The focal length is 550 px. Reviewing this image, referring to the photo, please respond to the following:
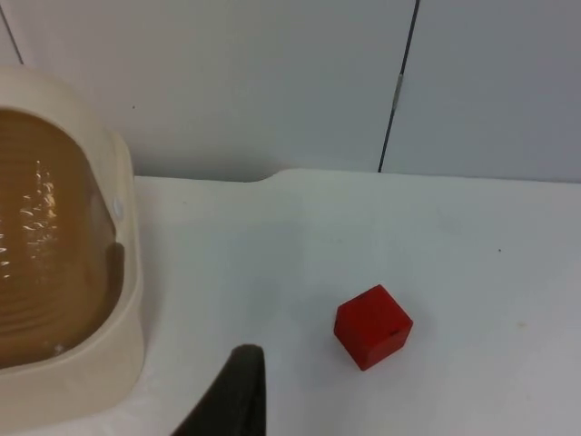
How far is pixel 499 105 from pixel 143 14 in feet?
1.260

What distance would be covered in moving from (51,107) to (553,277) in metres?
0.519

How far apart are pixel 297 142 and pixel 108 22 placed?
24.2 cm

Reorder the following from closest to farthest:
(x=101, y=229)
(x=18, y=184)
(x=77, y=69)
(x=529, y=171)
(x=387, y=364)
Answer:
(x=18, y=184) < (x=101, y=229) < (x=387, y=364) < (x=77, y=69) < (x=529, y=171)

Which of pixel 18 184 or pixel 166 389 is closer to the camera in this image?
pixel 18 184

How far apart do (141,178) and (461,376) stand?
43.5 centimetres

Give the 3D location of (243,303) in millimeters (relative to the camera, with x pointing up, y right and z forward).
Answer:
(-73, -48, 574)

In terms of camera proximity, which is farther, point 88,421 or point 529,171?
point 529,171

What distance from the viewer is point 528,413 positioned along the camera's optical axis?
505mm

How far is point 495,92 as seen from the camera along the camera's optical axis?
0.594m

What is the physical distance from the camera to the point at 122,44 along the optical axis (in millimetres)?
573

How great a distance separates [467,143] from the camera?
2.154 ft

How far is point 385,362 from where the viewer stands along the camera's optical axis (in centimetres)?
53.4

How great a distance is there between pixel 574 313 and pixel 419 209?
0.199 meters

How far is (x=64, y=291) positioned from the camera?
0.390 metres

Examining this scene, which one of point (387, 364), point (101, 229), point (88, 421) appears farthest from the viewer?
point (387, 364)

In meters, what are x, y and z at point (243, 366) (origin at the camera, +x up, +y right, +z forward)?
(-0.027, -0.009, 0.111)

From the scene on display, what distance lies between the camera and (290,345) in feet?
1.786

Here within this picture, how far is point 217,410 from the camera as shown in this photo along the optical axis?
0.094 metres

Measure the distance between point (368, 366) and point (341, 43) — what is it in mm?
319

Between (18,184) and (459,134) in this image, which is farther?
(459,134)

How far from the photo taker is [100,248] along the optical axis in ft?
1.374

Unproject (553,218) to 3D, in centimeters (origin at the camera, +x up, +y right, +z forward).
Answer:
(1.8, 31.3, 66.2)
